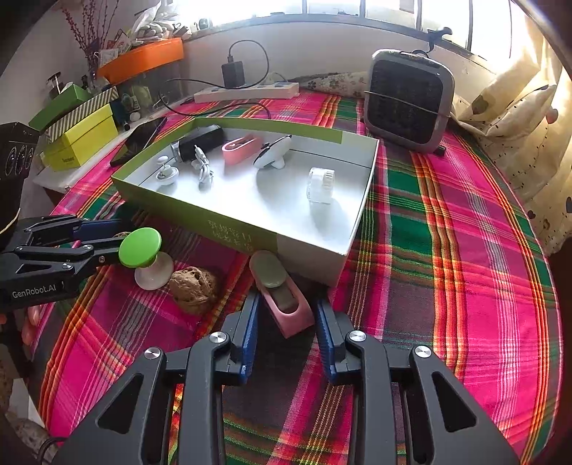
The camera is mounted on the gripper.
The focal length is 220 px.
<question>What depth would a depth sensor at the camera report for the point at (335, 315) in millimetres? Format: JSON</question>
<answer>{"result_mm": 96}</answer>
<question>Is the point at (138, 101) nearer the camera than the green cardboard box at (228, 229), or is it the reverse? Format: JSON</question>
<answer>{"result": "green cardboard box at (228, 229)"}</answer>
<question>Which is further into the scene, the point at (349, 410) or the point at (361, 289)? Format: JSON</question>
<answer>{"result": "point at (361, 289)"}</answer>
